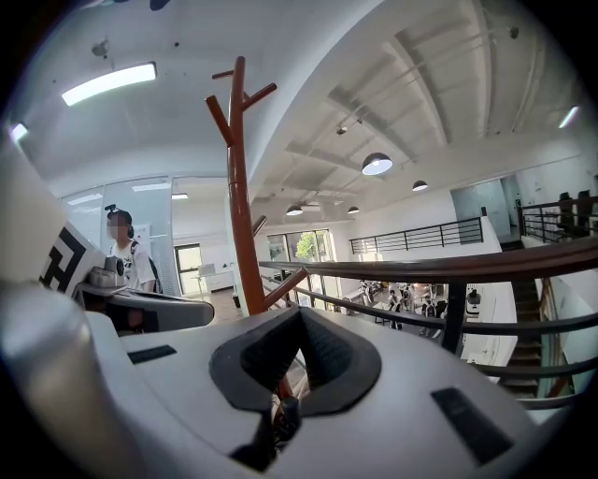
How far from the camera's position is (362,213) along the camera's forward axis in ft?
22.289

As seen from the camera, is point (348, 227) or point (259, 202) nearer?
point (259, 202)

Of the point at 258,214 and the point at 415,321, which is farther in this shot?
the point at 258,214

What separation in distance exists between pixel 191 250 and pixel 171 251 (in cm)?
359.1

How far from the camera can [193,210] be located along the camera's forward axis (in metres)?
4.034

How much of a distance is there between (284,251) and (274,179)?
315.9cm

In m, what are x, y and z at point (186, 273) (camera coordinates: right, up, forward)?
(-3.954, -1.202, 3.980)

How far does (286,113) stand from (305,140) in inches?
103.44

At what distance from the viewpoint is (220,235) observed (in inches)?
175.02

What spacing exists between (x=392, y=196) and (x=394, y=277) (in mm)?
6420

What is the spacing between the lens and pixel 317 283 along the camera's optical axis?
6.842 metres

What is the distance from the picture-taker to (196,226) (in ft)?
13.418

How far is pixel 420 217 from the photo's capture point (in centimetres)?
472.2

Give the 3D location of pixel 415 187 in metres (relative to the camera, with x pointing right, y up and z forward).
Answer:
(3.810, 1.715, 3.868)

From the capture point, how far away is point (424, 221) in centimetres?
461.9

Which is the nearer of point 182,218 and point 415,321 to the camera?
point 415,321

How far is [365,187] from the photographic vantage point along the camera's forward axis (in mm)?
6389
